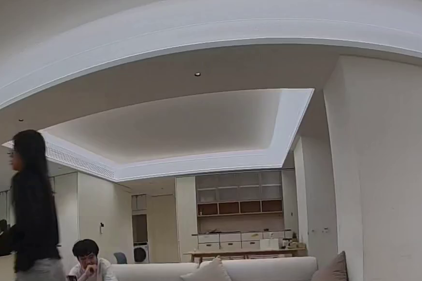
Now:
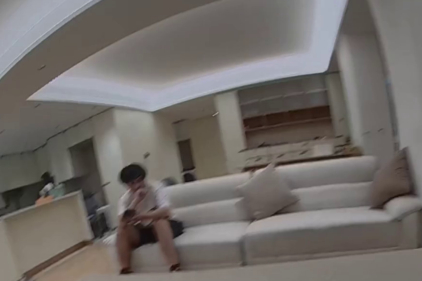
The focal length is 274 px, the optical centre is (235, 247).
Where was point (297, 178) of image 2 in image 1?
[240, 273]
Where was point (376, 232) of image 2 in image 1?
out of view
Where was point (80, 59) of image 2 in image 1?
[58, 121]
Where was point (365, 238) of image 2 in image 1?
out of view
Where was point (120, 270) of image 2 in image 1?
out of view
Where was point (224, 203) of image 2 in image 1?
out of view
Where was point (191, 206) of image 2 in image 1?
out of view
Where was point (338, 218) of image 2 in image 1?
out of view
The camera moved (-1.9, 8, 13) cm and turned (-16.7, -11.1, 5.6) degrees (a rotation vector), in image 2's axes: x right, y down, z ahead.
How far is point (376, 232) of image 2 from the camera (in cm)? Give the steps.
In image 1: out of view, so can't triangulate
Estimated depth: about 177.3 cm
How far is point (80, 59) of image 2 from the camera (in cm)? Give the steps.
In image 1: (58, 121)
Lens distortion: too large to triangulate
Estimated depth: about 211.4 cm
